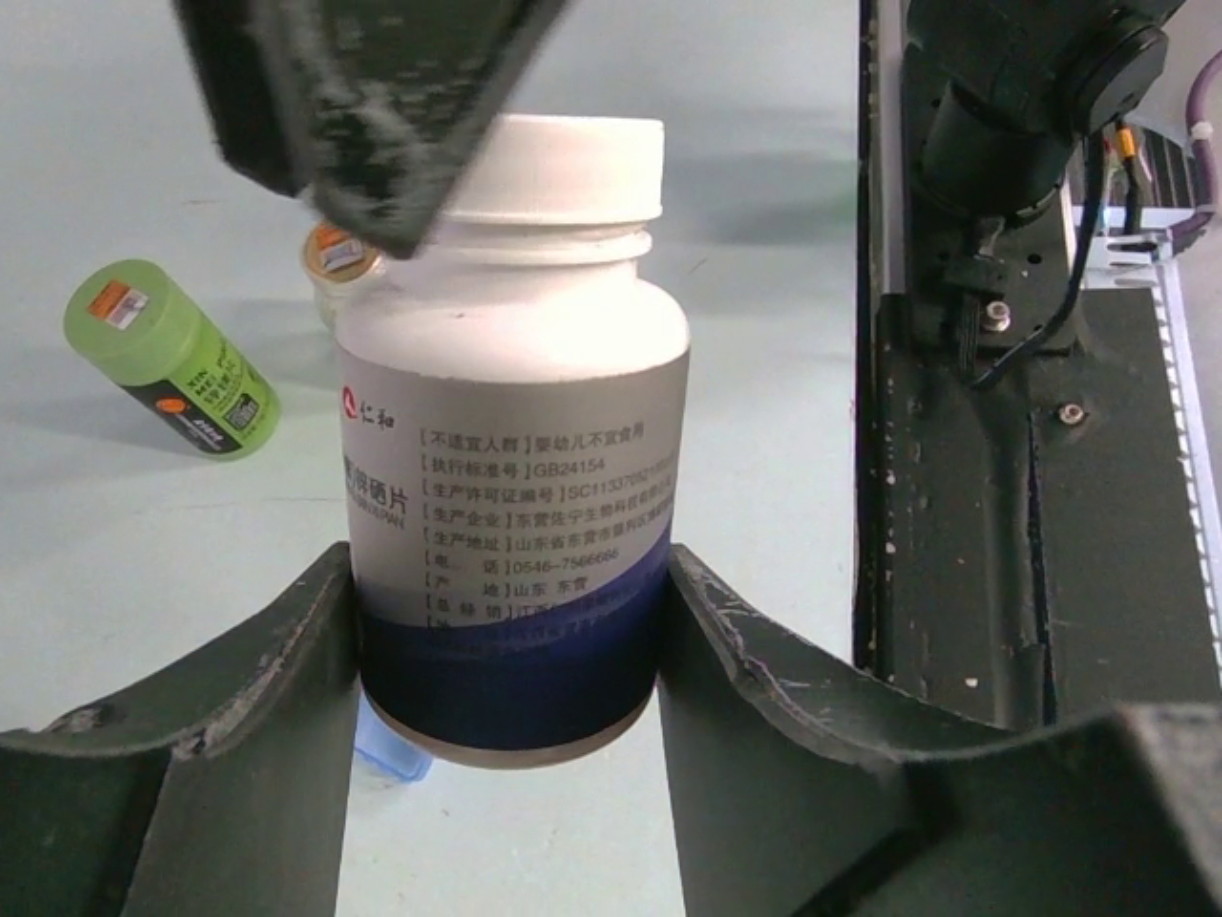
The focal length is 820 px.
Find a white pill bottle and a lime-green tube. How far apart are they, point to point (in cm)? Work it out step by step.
White pill bottle: pixel (514, 348), depth ~ 9.7 cm
Lime-green tube: pixel (138, 329), depth ~ 34.0 cm
Gap in the image plane ~ 16.6 cm
Depth gap = 34.0 - 9.7 = 24.3 cm
Distance = sqrt(gap in the image plane**2 + depth gap**2) = sqrt(16.6**2 + 24.3**2) = 29.4 cm
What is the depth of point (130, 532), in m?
0.421
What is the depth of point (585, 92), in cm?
49.6
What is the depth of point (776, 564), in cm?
35.9
